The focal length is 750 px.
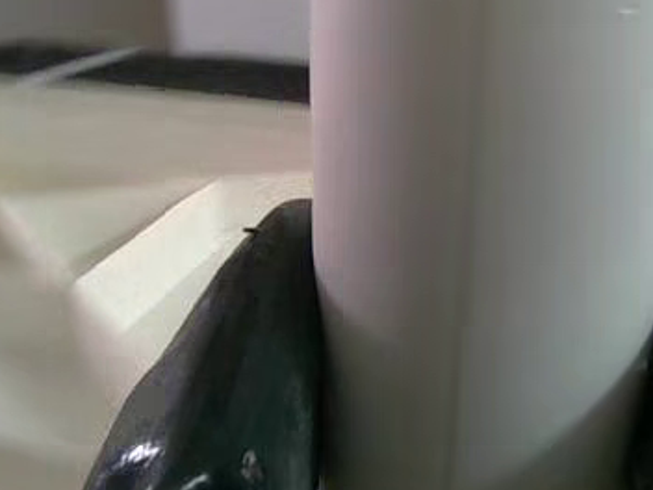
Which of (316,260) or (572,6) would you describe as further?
(316,260)

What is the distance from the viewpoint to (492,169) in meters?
0.057

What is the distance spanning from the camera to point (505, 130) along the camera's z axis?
56 mm

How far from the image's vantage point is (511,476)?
0.068 meters

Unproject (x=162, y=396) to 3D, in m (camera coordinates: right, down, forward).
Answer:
(-0.013, 0.012, 0.064)

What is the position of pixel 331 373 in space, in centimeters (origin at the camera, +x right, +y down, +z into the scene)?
(0.1, 1.2, 7.5)

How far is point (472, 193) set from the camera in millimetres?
59

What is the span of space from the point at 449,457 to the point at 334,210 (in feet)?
0.080

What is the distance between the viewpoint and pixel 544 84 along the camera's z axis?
5.5 cm

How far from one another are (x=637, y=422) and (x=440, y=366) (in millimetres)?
22

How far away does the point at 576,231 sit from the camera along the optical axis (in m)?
0.059

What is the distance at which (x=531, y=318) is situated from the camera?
0.200 ft

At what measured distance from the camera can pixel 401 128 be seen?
59 mm

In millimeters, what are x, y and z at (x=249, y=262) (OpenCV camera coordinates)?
(-7, 2, 74)

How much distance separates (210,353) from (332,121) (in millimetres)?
22

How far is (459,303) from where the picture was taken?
0.062 m

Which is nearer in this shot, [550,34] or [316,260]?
[550,34]

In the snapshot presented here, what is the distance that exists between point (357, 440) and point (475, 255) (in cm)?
2.5

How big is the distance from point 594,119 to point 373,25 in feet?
0.063
